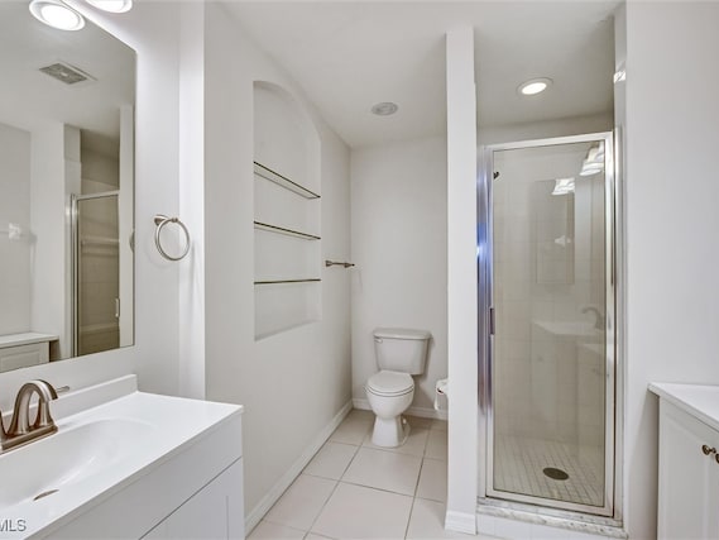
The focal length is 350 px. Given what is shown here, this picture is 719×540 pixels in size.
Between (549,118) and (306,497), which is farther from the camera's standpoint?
(549,118)

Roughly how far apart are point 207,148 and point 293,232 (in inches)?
34.6

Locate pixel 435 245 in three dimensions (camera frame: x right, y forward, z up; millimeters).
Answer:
(642, 3041, 206)

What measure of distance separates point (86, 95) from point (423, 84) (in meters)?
1.79

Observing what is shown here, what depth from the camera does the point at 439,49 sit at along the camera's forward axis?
1.86 meters

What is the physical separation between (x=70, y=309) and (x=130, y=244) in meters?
0.30

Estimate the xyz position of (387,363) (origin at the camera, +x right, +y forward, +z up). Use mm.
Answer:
(225, 2945, -782)

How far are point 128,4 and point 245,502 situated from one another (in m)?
2.09

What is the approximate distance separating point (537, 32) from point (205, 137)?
165 centimetres

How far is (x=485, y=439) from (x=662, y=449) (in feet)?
2.23

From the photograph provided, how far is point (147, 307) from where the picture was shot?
1301 millimetres

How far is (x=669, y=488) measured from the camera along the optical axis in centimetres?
143

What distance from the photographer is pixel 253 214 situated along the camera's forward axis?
69.1 inches

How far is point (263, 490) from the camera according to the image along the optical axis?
1.75 meters

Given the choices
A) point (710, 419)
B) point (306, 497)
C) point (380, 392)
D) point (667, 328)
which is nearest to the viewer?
point (710, 419)

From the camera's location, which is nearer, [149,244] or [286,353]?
[149,244]

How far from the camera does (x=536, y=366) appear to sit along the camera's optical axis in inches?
75.2

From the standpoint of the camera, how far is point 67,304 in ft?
3.50

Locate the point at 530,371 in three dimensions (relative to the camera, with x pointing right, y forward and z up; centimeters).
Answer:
(90, 191, -54)

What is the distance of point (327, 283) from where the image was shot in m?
2.68

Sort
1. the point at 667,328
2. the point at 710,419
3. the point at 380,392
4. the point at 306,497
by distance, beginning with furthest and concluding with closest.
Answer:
the point at 380,392 → the point at 306,497 → the point at 667,328 → the point at 710,419

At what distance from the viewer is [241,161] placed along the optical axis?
1.64 meters

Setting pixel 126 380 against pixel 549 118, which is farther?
pixel 549 118
